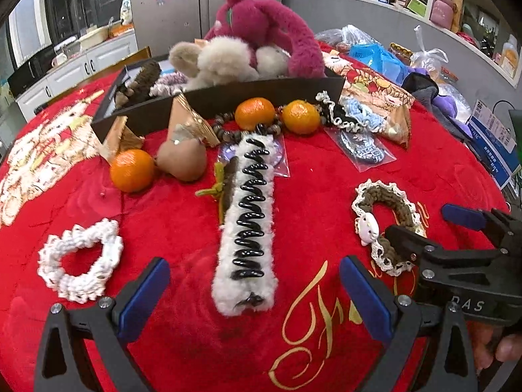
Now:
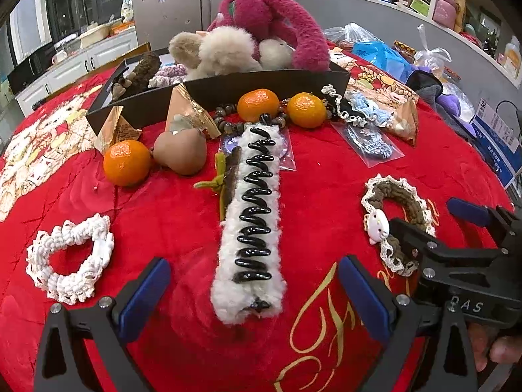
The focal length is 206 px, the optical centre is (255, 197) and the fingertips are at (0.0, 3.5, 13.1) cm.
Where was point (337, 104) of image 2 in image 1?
[330, 111]
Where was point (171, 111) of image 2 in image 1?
[173, 121]
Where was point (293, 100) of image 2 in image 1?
[288, 108]
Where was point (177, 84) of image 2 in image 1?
[177, 93]
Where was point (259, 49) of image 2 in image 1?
[256, 57]
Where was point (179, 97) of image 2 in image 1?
[180, 108]
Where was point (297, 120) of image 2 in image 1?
[291, 127]
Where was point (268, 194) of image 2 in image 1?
[263, 200]
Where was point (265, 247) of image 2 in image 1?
[259, 249]
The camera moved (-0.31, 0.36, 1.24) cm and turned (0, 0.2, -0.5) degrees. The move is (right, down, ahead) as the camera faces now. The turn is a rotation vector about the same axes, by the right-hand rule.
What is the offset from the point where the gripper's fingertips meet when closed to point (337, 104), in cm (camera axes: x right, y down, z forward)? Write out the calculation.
In image 1: (330, 111)
Lens distortion: too large to triangulate
Estimated depth ≈ 17.7 cm
Right of the camera ≈ 8.1 cm
Down from the camera ≈ -9.2 cm
From the fingertips = (right, down, depth) - fingertips = (8.1, -9.2, 17.7) - (0.0, 3.5, 13.1) = (8.1, -12.7, 4.6) cm
Would closing now pinch that exact spot? no
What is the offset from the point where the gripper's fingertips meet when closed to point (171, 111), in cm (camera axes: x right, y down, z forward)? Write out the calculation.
In image 1: (173, 121)
Lens distortion: too large to triangulate
Estimated depth ≈ 15.3 cm
Right of the camera ≈ -7.1 cm
Down from the camera ≈ -7.3 cm
From the fingertips = (right, down, depth) - fingertips = (-7.1, -7.3, 15.3) - (0.0, 3.5, 13.1) = (-7.1, -10.8, 2.2) cm
Would closing now pinch that exact spot? no
